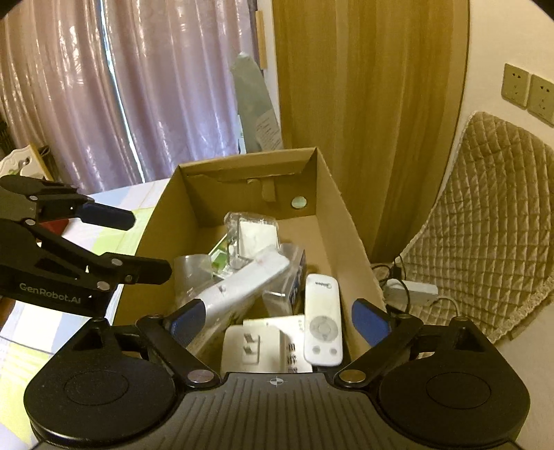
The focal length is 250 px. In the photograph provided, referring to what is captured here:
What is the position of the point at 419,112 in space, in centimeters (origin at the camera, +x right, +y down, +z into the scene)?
(36.5, -32.4, 52.9)

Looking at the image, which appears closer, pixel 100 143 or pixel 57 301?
pixel 57 301

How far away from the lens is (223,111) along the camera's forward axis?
1250 mm

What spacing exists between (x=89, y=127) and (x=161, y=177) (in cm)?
59.7

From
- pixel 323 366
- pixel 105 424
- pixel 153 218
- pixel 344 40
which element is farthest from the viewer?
pixel 344 40

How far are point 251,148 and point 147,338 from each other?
1.099ft

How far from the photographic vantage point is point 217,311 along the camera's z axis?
260mm

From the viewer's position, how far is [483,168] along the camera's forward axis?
16.87 inches

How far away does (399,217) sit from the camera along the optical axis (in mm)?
775

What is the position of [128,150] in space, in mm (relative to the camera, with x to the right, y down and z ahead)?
(-884, -539, 1311)

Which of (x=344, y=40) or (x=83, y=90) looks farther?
(x=83, y=90)

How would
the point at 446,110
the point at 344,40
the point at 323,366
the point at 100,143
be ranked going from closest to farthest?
the point at 323,366 → the point at 344,40 → the point at 446,110 → the point at 100,143

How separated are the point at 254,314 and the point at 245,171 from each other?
20.2cm

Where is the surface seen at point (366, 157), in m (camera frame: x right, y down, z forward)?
(0.235, -0.213, 0.619)

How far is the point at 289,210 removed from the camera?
43.0 centimetres

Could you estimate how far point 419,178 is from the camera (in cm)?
67.3

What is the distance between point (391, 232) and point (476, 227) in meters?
0.358

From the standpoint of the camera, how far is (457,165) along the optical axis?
0.508 m

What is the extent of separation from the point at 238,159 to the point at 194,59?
111.3 cm

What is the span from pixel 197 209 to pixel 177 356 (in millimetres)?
375

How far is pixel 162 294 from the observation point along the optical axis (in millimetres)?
272

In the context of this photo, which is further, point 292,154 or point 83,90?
point 83,90

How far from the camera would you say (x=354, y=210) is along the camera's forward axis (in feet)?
2.429
